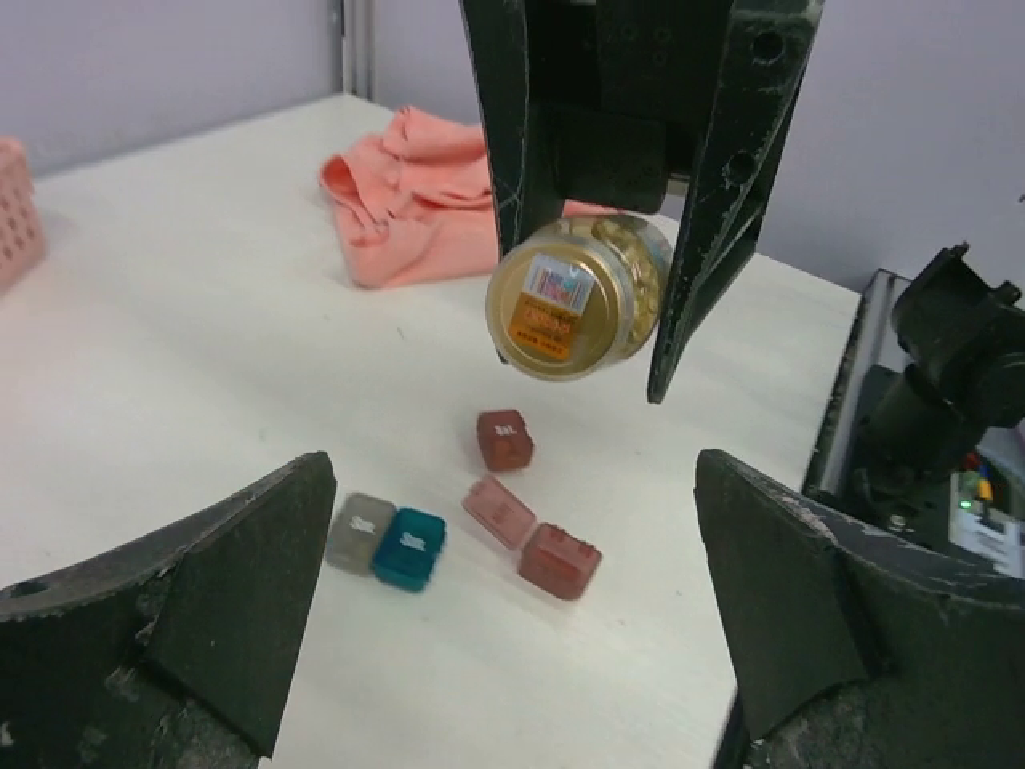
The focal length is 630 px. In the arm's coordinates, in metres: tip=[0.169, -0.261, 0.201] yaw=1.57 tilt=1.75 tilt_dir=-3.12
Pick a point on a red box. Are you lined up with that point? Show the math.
Red box: at (561, 561)
Spot straight below the gripper: (458, 758)
Offset right in the image ≈ 0.047 m
Offset up in the image ≈ 0.088 m
Image right, in the arm's axes = (cos(yaw), sin(yaw)) = (cos(1.57), sin(1.57)) = (0.001, 1.000)
Image up, in the arm's axes = (-sin(yaw), cos(yaw)) = (-1.000, 0.001)
Move = offset right × image right + offset up × image up = 0.047 × (0.001, 1.000) + 0.088 × (-1.000, 0.001) = (-0.088, 0.047) m
Target = tip + move = (0.169, -0.261) + (-0.088, 0.047) = (0.081, -0.214) m
Distance to move = √((-0.088)² + 0.047²) = 0.100 m
Lined up (within 0.02 m)? 0.100 ≥ 0.02, so no
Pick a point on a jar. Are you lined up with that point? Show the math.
Jar: at (574, 295)
Spot straight below the gripper: (458, 758)
Offset right in the image ≈ 0.014 m
Offset up in the image ≈ 0.039 m
Image right, in the arm's axes = (cos(yaw), sin(yaw)) = (cos(1.57), sin(1.57)) = (0.001, 1.000)
Image up, in the arm's axes = (-sin(yaw), cos(yaw)) = (-1.000, 0.001)
Move = offset right × image right + offset up × image up = 0.014 × (0.001, 1.000) + 0.039 × (-1.000, 0.001) = (-0.039, 0.014) m
Target = tip + move = (0.169, -0.261) + (-0.039, 0.014) = (0.130, -0.247) m
Distance to move = √((-0.039)² + 0.014²) = 0.041 m
Lined up (within 0.02 m)? 0.041 ≥ 0.02, so no
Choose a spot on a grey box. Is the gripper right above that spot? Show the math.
Grey box: at (364, 516)
Spot straight below the gripper: (458, 758)
Offset right in the image ≈ -0.058 m
Offset up in the image ≈ 0.106 m
Image right, in the arm's axes = (cos(yaw), sin(yaw)) = (cos(1.57), sin(1.57)) = (0.001, 1.000)
Image up, in the arm's axes = (-sin(yaw), cos(yaw)) = (-1.000, 0.001)
Move = offset right × image right + offset up × image up = -0.058 × (0.001, 1.000) + 0.106 × (-1.000, 0.001) = (-0.106, -0.058) m
Target = tip + move = (0.169, -0.261) + (-0.106, -0.058) = (0.063, -0.319) m
Distance to move = √((-0.106)² + (-0.058)²) = 0.121 m
Lined up (within 0.02 m)? 0.121 ≥ 0.02, so no
